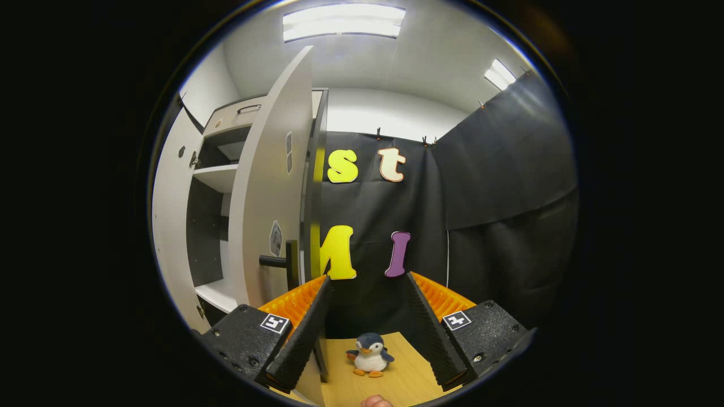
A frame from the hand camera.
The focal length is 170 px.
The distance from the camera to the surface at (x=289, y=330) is 2.5 in.
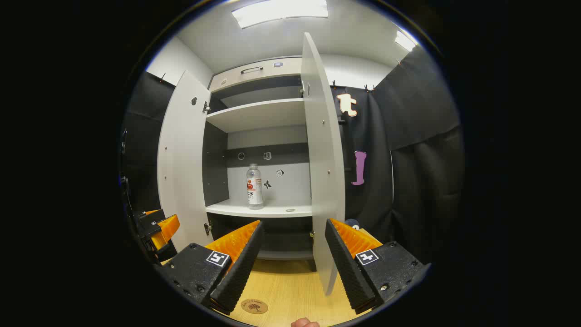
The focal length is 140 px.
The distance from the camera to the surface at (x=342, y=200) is 7.0 in.
